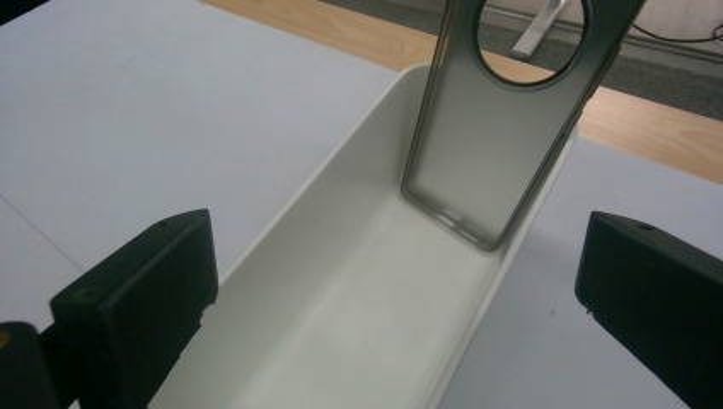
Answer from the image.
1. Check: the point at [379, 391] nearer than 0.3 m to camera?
yes
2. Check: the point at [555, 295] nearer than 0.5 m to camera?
yes
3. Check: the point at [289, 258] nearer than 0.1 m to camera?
no
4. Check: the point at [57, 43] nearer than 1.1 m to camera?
yes
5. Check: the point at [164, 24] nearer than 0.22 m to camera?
no
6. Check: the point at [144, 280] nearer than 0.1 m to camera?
yes
